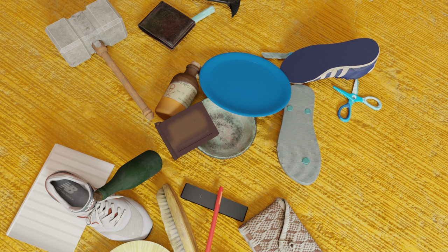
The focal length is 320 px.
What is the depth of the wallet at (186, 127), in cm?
70.8
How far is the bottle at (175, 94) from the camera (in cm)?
76.4
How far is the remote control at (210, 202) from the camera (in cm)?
71.5
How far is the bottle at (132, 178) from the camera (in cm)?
64.7
